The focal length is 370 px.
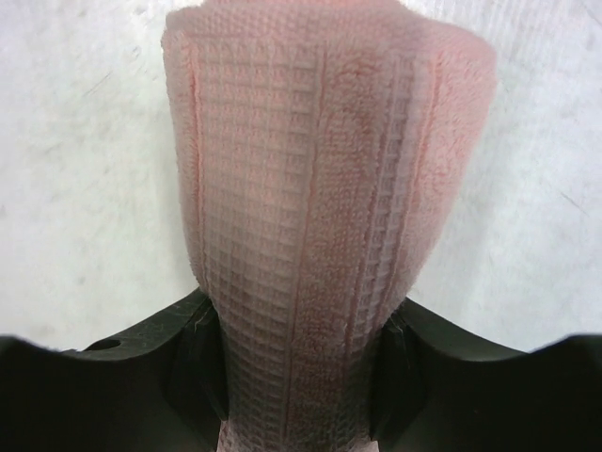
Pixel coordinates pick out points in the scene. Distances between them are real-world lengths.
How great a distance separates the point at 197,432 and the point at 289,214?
5.3cm

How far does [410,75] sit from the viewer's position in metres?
0.07

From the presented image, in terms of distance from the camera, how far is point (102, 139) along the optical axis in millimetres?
191

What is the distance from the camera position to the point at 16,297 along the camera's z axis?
0.24 metres

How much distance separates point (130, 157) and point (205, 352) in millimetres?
143

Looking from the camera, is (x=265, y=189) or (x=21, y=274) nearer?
(x=265, y=189)

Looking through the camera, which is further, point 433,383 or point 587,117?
point 587,117

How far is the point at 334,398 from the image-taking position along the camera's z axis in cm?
8.8

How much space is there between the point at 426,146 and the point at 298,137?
2.5 centimetres

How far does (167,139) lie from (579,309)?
26.7 cm

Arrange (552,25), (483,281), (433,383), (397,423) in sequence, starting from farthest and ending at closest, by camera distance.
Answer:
(483,281) → (552,25) → (397,423) → (433,383)

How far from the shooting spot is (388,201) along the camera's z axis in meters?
0.07

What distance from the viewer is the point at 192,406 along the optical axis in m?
0.08

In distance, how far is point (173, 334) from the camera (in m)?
0.08

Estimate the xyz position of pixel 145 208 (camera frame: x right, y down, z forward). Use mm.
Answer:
(-87, -9, 208)

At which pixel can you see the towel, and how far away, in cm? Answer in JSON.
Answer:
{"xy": [320, 217], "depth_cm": 7.3}

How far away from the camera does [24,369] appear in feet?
0.12

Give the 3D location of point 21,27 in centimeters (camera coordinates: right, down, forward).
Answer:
(-12.9, -9.1, 17.0)
